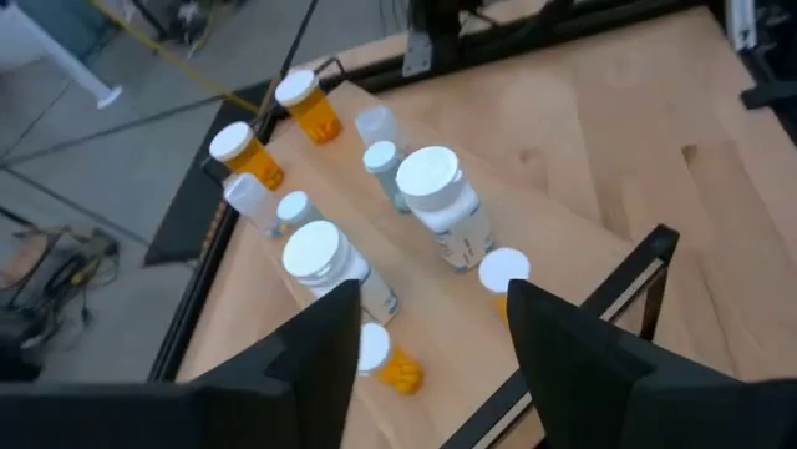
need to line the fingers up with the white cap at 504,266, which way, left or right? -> right
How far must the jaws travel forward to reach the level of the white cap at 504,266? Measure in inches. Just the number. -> 3.8
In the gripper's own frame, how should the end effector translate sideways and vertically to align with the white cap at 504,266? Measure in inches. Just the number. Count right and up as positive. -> [1.7, -1.4]
